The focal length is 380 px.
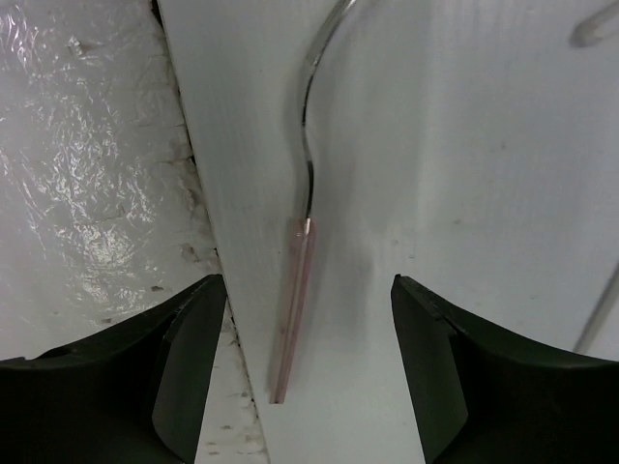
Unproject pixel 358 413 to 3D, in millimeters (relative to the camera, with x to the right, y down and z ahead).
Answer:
(31, 109, 226)

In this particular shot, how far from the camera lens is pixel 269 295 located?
0.185 metres

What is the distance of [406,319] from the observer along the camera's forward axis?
12.5 centimetres

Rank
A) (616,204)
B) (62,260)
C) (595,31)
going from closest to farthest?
(595,31)
(616,204)
(62,260)

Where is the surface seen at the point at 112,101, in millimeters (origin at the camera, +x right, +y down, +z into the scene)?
(-73, -48, 142)

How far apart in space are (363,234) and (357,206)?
1.4 centimetres

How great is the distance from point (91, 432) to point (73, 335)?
0.165 metres

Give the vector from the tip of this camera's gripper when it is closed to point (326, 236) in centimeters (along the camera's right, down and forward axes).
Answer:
(0.9, -1.8, 1.9)

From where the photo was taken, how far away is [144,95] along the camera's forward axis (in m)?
0.141

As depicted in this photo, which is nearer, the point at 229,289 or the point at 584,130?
the point at 584,130

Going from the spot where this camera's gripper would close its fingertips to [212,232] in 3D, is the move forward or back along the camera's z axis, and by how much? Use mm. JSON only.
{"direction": "forward", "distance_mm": 19}

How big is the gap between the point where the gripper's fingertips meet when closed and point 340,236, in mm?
30

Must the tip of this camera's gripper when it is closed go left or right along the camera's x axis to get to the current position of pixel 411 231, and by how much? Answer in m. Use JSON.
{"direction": "right", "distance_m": 0.046}

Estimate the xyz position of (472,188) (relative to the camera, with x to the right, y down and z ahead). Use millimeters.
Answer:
(68, -17, 155)

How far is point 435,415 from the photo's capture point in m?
0.097

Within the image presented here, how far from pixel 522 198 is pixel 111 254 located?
18.2cm

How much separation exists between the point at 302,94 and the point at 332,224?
0.056 meters

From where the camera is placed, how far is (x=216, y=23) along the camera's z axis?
0.423ft

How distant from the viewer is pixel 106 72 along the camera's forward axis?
0.137 metres

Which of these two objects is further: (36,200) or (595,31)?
(36,200)

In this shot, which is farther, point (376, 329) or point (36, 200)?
point (376, 329)

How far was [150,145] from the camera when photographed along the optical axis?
5.90 inches

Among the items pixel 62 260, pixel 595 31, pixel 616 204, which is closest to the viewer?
pixel 595 31

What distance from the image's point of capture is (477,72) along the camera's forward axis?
0.439 ft

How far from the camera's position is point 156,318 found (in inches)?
3.83

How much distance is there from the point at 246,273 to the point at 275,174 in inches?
2.02

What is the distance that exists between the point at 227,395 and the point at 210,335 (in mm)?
111
